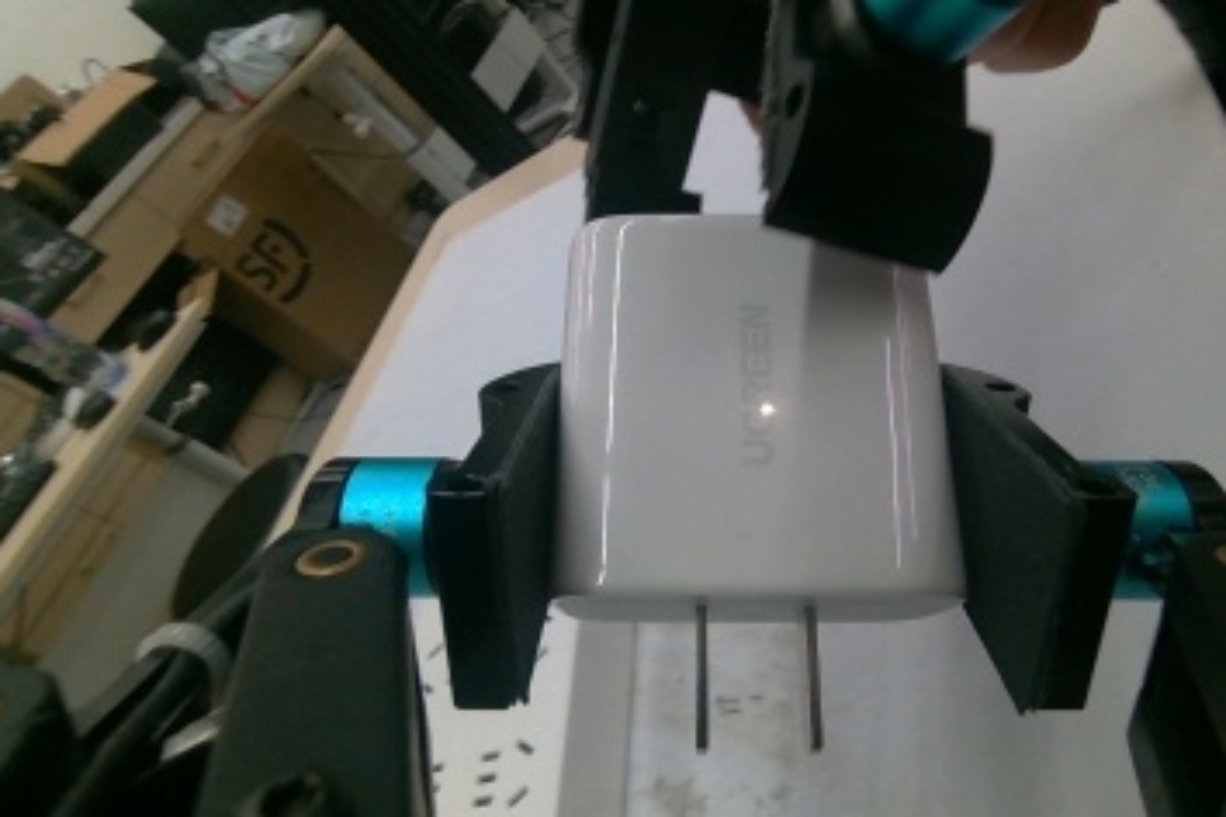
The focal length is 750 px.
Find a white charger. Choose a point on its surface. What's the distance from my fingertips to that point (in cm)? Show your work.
Where the fingertips would meet: at (743, 465), depth ≈ 11.4 cm
White charger: at (756, 496), depth ≈ 8.0 cm
Forward = object depth − fingertip depth = 8.0 − 11.4 = -3.4 cm
Right of the fingertips ≈ -0.1 cm
Down from the fingertips ≈ 0.1 cm
Distance = √(forward² + right² + down²) = √((-3.4)² + (-0.1)² + 0.1²) = 3.4 cm
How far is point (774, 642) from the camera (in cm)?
23.0
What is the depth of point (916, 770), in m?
0.186
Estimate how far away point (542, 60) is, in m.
2.673
